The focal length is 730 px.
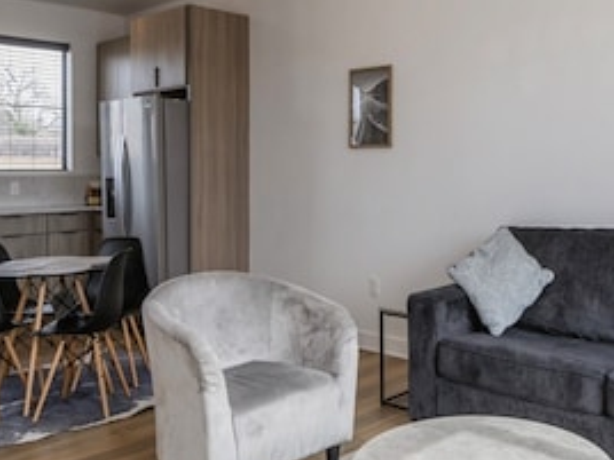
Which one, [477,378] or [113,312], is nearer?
[477,378]

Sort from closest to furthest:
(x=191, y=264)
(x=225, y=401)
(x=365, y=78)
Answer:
(x=225, y=401) → (x=365, y=78) → (x=191, y=264)

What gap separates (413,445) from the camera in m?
2.10

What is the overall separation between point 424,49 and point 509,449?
293cm

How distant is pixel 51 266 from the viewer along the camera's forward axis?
4.09 metres

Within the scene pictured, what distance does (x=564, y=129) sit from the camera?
3.66 metres

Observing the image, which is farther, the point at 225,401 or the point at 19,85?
the point at 19,85

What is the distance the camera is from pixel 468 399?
10.3 feet

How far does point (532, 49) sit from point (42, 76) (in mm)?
4664

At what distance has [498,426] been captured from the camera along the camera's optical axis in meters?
2.21

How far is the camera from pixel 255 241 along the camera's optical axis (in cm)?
587

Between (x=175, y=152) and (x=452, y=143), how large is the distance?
2220 mm

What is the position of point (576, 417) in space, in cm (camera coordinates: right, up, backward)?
(107, -74, -275)

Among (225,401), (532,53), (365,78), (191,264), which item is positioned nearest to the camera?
(225,401)

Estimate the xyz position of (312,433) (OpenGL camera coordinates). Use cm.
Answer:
(3, -76, -274)

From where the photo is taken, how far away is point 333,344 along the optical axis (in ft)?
9.49

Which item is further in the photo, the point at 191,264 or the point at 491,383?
the point at 191,264

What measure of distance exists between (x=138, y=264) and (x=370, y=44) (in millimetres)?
1997

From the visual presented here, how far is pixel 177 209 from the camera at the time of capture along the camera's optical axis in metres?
5.58

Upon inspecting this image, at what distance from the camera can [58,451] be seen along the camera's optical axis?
341cm

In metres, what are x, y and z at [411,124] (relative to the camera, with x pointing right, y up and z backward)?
(0.67, 0.66, -4.50)

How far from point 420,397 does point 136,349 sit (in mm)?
2378

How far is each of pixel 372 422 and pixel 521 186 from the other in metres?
1.51
